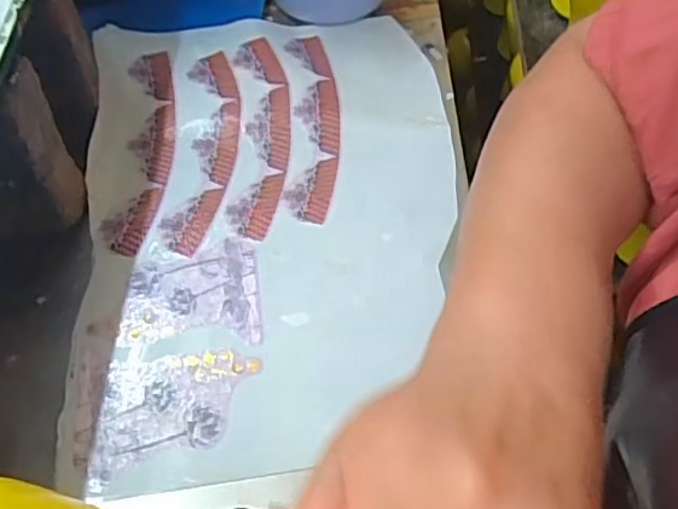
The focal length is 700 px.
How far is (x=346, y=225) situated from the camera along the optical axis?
0.495 meters

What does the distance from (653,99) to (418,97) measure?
288 mm

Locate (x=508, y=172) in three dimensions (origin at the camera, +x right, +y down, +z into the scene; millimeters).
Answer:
(75, -36, 313)

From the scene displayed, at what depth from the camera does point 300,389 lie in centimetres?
41.8

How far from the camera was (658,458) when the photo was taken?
10.42 inches

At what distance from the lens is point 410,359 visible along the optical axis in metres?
0.422

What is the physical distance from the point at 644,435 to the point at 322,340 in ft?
0.692

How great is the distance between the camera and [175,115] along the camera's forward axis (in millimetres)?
583

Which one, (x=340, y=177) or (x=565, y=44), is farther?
(x=340, y=177)

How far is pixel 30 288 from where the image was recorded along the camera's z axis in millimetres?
474

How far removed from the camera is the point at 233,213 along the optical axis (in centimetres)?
50.8

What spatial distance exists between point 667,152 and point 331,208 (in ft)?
0.812

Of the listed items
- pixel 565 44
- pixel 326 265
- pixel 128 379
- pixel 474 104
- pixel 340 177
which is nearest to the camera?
pixel 565 44

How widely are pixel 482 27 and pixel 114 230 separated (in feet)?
3.002

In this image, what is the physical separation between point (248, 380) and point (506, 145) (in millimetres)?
206

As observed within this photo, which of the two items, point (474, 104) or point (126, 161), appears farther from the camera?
point (474, 104)

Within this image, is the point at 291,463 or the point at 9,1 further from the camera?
the point at 9,1

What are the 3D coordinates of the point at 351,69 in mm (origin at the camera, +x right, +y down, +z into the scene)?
(11, -156, 612)

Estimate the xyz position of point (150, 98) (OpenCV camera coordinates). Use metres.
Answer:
(-0.152, -0.125, 0.585)

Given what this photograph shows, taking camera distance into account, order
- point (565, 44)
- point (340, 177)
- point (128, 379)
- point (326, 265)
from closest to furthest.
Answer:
point (565, 44) → point (128, 379) → point (326, 265) → point (340, 177)

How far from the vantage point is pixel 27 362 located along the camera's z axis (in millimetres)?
438

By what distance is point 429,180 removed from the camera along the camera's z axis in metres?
0.518

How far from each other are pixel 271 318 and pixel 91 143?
0.200 metres
